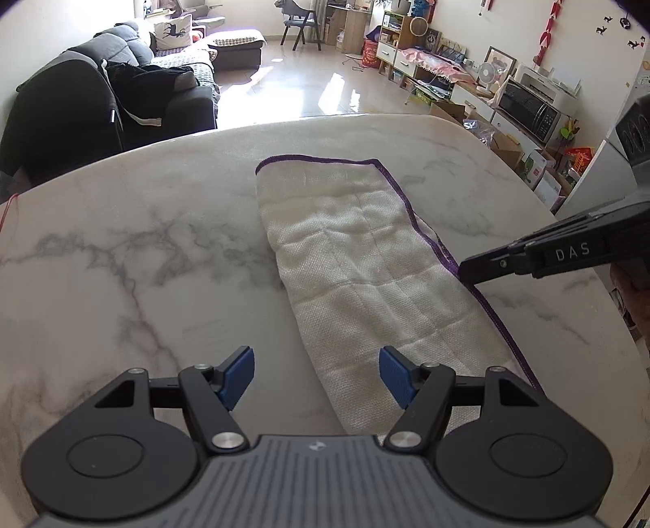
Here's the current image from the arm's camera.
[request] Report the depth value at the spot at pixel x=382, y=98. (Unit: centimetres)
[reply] 229.1 centimetres.
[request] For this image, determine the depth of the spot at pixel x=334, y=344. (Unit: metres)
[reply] 0.186 metres.
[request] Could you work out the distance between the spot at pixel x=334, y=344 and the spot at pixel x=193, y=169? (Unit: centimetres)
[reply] 23.4 centimetres.
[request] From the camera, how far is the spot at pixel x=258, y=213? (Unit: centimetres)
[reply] 25.7 centimetres.
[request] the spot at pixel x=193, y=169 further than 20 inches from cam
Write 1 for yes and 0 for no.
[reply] 0
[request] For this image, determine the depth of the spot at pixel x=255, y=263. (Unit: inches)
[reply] 8.9 inches.
